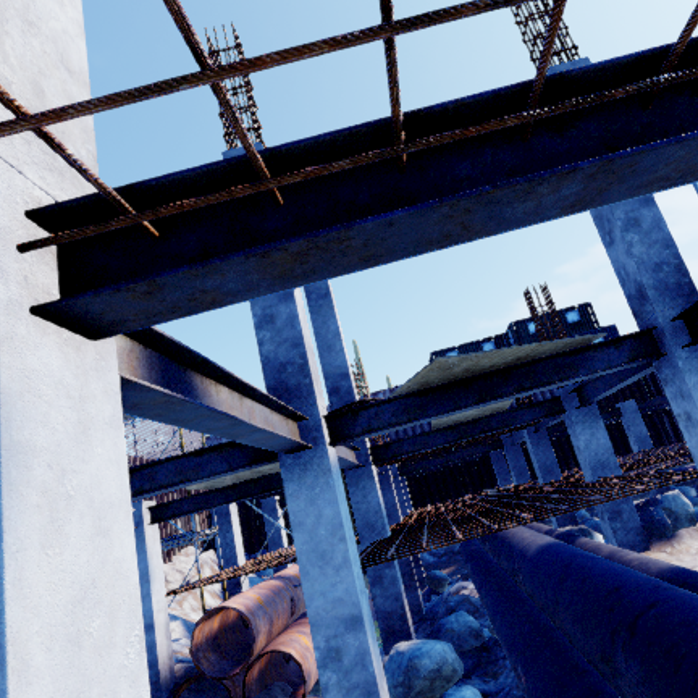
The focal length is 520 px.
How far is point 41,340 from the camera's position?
5.79 ft

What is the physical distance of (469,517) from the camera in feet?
32.0

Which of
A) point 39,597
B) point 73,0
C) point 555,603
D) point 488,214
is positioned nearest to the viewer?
point 39,597

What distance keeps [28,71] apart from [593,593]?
391 cm

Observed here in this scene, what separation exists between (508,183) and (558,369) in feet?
17.6

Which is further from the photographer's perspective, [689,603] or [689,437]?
[689,437]

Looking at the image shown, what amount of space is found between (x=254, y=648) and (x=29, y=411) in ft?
34.0

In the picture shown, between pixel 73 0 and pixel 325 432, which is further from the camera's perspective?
pixel 325 432

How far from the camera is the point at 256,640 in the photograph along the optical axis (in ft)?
34.2

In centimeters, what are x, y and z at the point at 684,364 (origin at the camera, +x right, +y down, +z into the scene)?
(410, 18, 593)

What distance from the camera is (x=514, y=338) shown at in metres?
36.0

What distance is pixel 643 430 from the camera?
64.3 ft

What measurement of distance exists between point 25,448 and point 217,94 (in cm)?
112

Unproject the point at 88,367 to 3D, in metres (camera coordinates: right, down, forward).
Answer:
(-0.93, 0.06, 1.98)

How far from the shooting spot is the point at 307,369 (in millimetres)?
6668

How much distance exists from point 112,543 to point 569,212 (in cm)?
200

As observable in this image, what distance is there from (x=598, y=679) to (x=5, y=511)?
12.2 ft

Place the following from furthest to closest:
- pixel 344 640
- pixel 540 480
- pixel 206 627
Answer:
pixel 540 480
pixel 206 627
pixel 344 640

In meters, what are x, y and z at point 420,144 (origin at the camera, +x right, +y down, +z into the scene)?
(0.24, -0.67, 1.65)

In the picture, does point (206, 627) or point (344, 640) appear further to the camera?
point (206, 627)

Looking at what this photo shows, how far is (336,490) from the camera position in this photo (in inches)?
246

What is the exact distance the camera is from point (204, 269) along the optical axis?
1.70 meters

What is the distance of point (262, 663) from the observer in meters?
11.7
